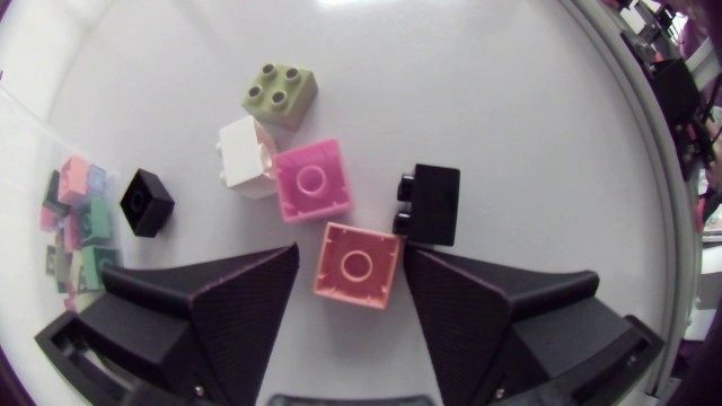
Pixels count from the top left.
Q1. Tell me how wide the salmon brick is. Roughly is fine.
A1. Roughly 3 cm

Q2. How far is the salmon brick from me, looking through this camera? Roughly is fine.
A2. Roughly 11 cm

